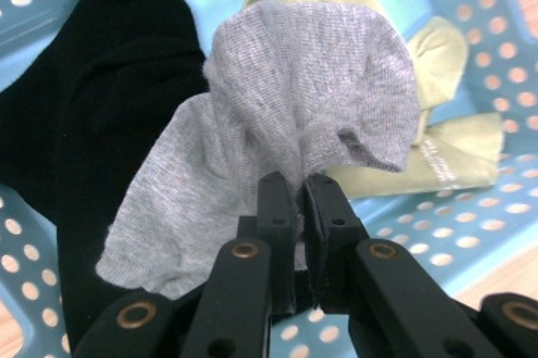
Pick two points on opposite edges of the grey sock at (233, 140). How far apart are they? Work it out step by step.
Physical span ≈ 13.2 cm
Opposite edges: (121, 205), (402, 44)
Apparent span = √((402 - 121)² + (205 - 44)²) = 324 px
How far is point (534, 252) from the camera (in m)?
0.240
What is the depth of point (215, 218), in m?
0.158
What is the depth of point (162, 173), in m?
0.149
